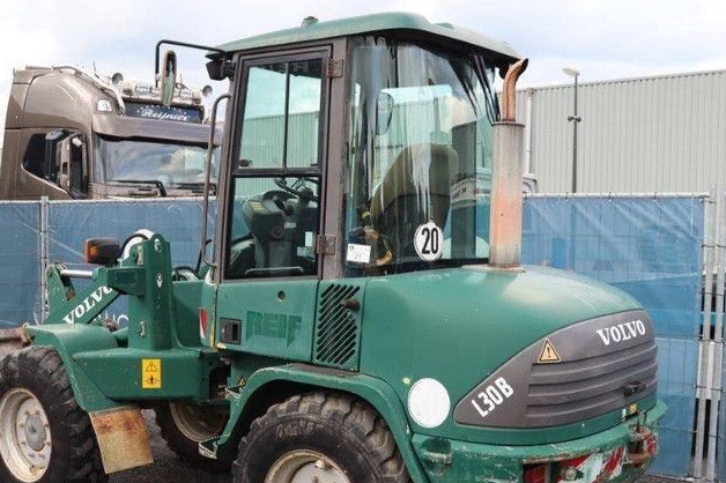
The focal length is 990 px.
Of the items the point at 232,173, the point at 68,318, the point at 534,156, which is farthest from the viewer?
the point at 534,156

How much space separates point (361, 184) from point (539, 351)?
1120 millimetres

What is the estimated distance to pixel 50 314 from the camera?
6719mm

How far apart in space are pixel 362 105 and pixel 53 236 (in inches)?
285

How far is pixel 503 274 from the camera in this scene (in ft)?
15.3

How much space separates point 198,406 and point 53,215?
5322mm

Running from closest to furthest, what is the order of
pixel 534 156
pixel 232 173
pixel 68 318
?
pixel 232 173 < pixel 68 318 < pixel 534 156

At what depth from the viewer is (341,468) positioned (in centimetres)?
437

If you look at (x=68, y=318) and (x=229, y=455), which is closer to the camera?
(x=229, y=455)

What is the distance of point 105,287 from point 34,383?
0.79 m

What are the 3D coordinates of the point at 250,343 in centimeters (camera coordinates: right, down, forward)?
(-57, 52, 495)

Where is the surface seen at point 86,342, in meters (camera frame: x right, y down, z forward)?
(-1.65, 0.60, 5.76)

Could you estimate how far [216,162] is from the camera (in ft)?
17.1

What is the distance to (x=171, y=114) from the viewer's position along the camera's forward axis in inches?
538

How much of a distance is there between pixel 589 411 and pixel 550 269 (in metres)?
1.08

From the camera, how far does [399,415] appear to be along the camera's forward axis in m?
4.30

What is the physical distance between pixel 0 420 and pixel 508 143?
3.58 metres

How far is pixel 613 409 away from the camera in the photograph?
180 inches

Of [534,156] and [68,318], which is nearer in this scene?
[68,318]

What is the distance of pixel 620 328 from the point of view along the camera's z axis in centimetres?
465

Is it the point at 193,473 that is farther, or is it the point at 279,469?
the point at 193,473

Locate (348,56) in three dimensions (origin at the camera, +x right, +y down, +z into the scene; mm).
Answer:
(-71, -865, 4664)

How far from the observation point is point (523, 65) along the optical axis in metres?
4.81
